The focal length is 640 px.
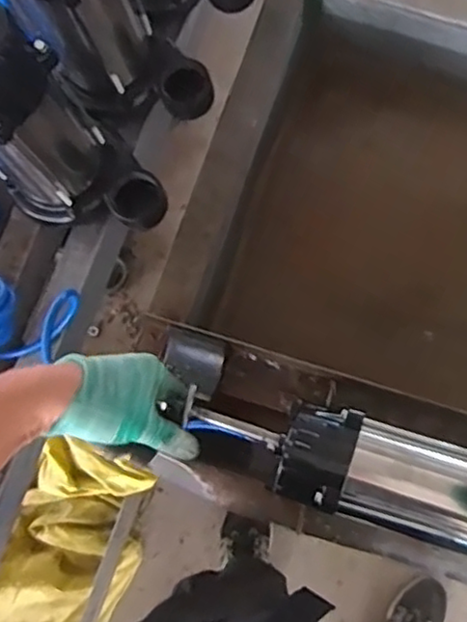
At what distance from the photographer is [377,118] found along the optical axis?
790 millimetres

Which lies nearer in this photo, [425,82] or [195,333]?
[195,333]

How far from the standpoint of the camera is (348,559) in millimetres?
1297

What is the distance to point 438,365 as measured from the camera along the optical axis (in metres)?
0.81

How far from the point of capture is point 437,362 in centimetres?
81.2

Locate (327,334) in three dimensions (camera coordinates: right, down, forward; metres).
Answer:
(0.124, 0.032, 0.821)

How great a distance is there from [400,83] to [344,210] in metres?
0.16

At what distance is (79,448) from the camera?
1.22 metres

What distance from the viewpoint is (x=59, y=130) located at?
664mm

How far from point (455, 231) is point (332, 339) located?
0.21 metres

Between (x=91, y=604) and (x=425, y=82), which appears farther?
(x=91, y=604)

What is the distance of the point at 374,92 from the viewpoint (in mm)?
785

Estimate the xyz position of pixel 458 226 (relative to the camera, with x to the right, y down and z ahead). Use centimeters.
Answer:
(28.8, -10.7, 79.4)

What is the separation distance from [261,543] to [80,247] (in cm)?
84.1

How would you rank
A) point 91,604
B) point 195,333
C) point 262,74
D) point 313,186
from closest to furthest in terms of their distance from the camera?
point 195,333, point 262,74, point 313,186, point 91,604

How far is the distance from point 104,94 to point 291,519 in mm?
486

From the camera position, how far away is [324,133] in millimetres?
824

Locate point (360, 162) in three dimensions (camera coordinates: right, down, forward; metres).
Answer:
(0.162, -0.185, 0.807)

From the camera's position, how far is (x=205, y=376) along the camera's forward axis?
0.63 metres

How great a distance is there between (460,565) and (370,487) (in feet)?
0.46

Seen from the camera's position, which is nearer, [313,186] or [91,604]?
[313,186]

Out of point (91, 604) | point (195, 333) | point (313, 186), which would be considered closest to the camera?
point (195, 333)

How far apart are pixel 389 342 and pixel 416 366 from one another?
1.91 inches
